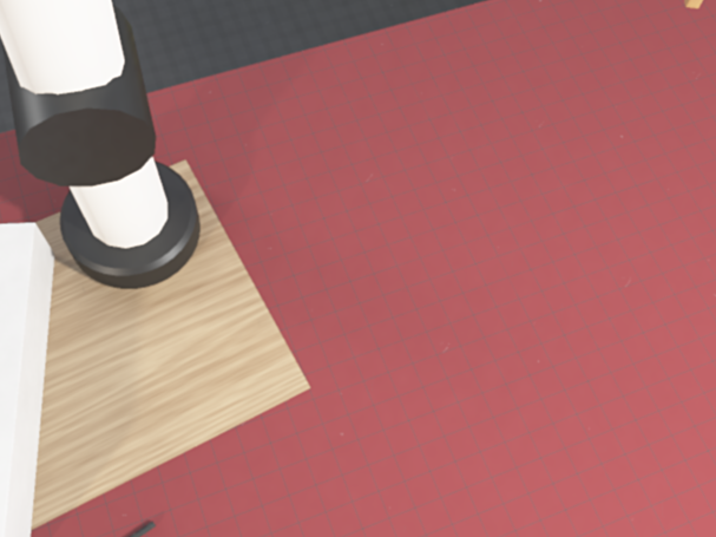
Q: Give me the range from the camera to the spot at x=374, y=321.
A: Maybe 0.709 m.
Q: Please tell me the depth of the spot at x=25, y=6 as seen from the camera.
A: About 0.446 m from the camera.
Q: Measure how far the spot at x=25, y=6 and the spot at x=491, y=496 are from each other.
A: approx 0.462 m
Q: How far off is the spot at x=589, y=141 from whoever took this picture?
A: Roughly 0.797 m from the viewpoint.
